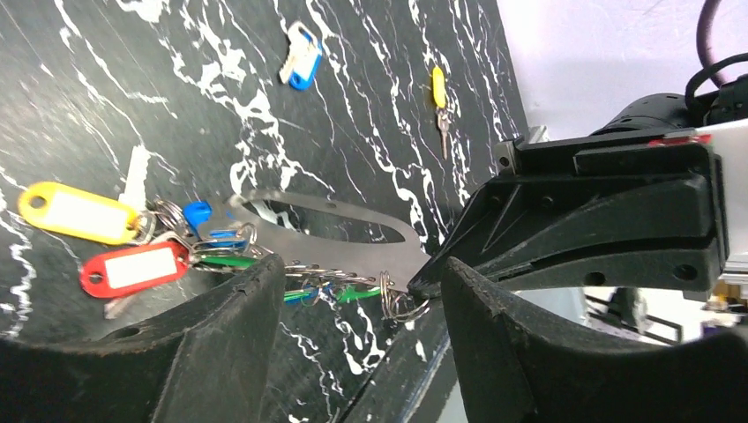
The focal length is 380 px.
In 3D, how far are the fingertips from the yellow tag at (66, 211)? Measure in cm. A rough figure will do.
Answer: 15 centimeters
